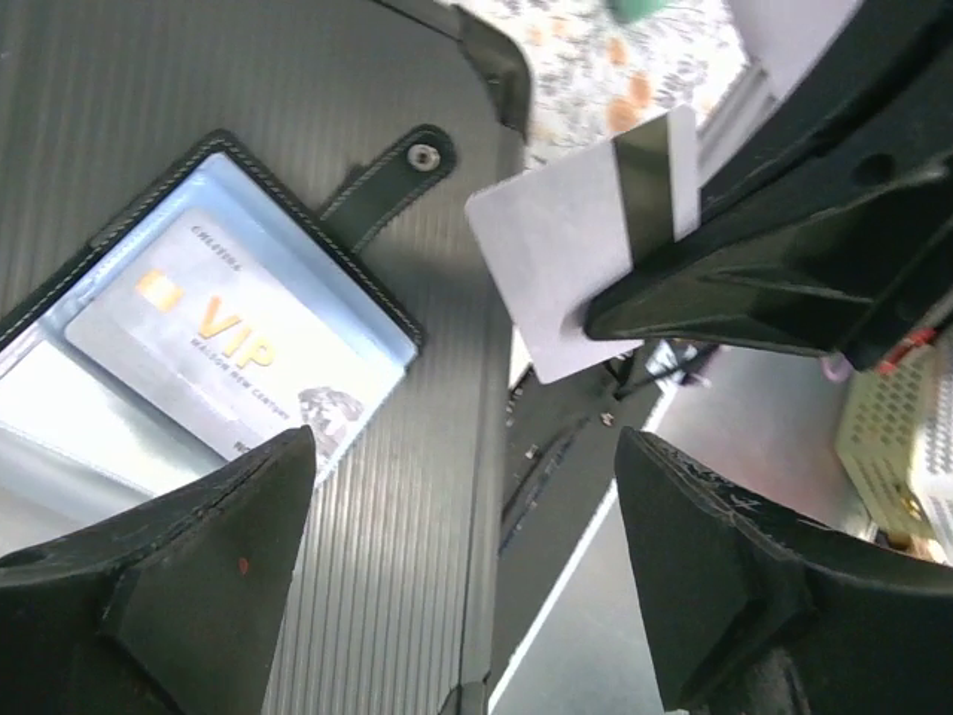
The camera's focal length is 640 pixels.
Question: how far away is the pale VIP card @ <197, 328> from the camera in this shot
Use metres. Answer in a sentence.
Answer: Seen from the camera, the pale VIP card @ <197, 328> lies at a depth of 0.193 metres.

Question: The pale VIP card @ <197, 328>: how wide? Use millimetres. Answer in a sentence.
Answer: Side to side, the width of the pale VIP card @ <197, 328> is about 53 millimetres.

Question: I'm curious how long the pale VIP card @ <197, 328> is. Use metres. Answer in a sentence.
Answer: The physical length of the pale VIP card @ <197, 328> comes to roughly 0.085 metres.

